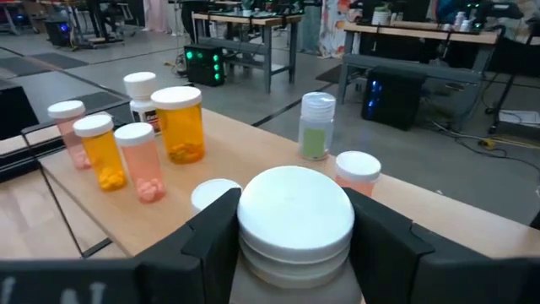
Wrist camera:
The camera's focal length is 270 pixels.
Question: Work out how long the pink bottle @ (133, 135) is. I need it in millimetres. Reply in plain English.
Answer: Measured along its longest side, the pink bottle @ (133, 135) is about 65 millimetres.

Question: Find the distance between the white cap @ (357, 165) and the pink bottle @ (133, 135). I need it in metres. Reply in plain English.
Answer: The segment joining the white cap @ (357, 165) and the pink bottle @ (133, 135) has a length of 0.160 metres.

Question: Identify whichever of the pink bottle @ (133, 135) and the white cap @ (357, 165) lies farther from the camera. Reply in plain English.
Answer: Of the pink bottle @ (133, 135) and the white cap @ (357, 165), the one farther from the camera is the pink bottle.

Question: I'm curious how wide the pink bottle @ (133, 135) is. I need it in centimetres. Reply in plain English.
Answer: The pink bottle @ (133, 135) has a width of 2.5 centimetres.

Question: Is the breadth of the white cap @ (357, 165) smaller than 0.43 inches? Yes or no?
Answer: No.

